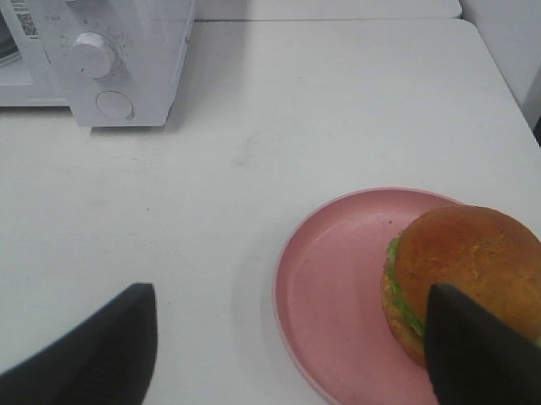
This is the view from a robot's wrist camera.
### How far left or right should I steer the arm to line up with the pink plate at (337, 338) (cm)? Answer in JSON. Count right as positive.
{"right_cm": 3.8}

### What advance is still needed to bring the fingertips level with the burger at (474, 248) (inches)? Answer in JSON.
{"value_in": 6.5}

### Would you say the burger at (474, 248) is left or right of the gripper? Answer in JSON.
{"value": "right"}

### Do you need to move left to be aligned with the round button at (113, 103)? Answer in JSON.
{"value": true}

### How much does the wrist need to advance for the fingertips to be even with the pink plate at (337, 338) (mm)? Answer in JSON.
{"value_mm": 201}

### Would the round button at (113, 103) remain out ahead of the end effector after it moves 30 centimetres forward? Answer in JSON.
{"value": true}

